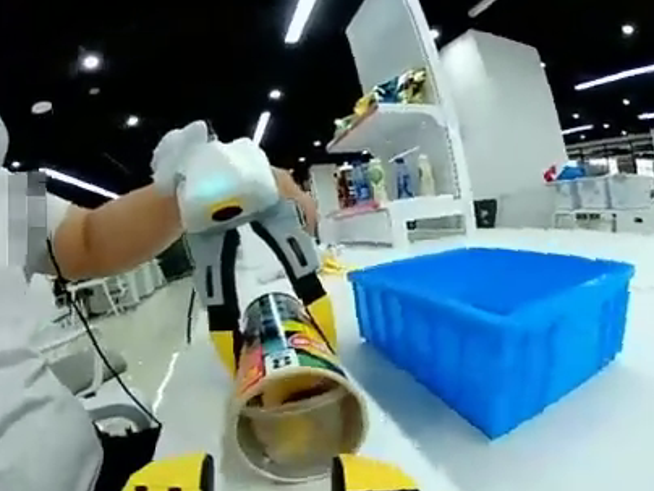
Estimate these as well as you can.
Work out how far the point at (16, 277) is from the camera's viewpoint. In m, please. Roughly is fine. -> 0.24
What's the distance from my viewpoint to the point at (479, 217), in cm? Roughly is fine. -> 278
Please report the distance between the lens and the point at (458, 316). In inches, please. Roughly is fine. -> 7
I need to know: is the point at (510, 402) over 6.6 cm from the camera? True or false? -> True
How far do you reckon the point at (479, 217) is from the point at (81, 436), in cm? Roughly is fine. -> 304
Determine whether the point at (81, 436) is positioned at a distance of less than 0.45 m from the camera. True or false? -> True
